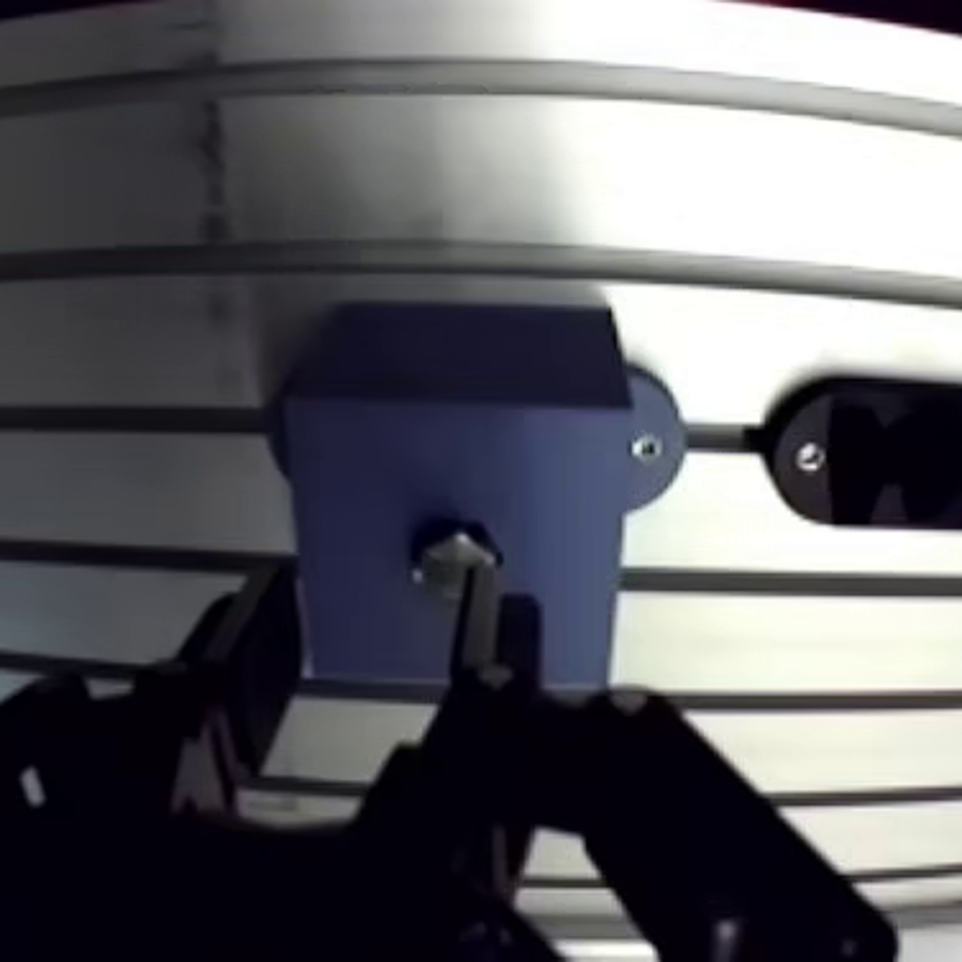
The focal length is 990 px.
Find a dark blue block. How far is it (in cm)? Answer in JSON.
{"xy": [454, 405], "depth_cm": 20.4}
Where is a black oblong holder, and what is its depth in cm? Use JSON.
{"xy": [891, 451], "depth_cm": 25.9}
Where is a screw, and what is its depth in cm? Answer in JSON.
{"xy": [812, 456], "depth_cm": 27.6}
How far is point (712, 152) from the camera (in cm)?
24.3
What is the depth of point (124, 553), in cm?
30.9
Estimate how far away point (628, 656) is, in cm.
32.2
